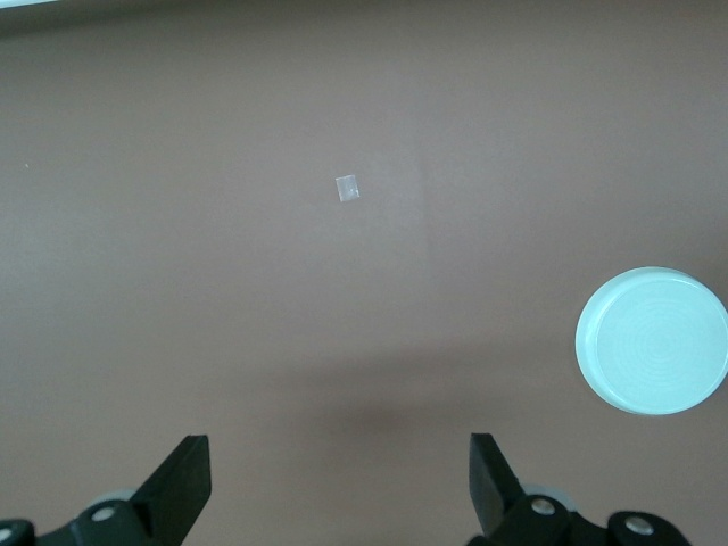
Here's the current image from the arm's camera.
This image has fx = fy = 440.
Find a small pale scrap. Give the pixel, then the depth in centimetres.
(349, 188), 54 centimeters
